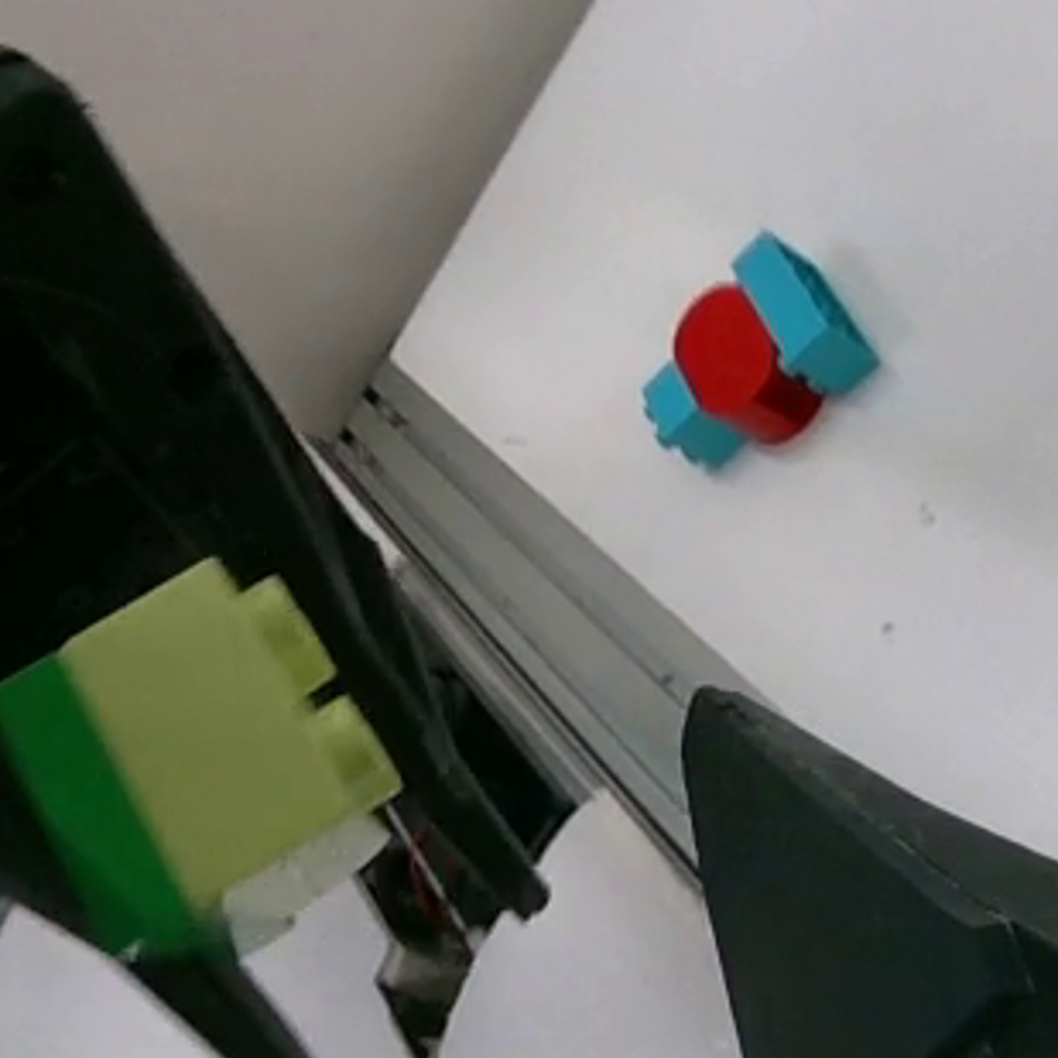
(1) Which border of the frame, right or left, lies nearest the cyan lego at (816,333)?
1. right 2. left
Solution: 1
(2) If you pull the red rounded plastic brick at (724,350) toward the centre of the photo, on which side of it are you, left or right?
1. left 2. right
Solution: 1
